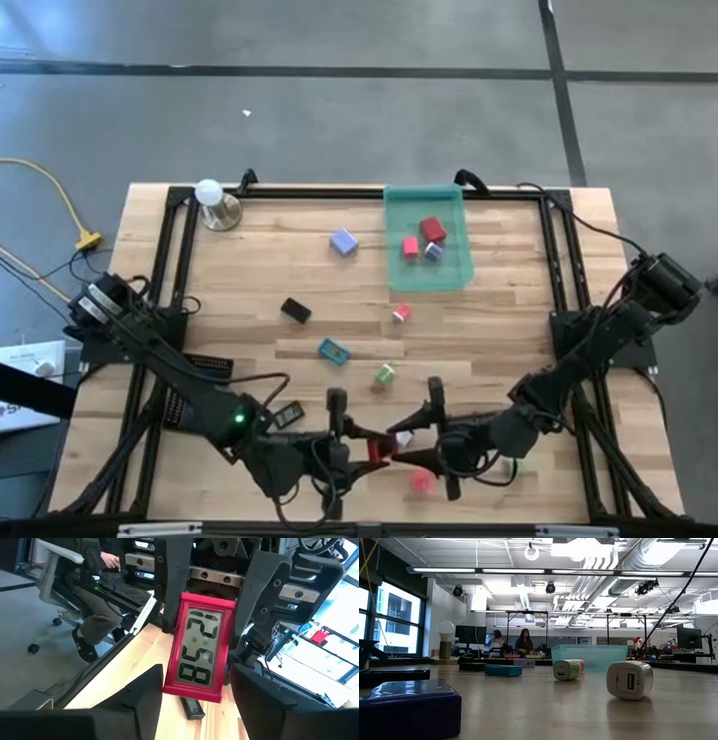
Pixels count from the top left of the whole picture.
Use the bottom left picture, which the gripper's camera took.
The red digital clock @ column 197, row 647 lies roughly 1.4 cm from the fingertips.
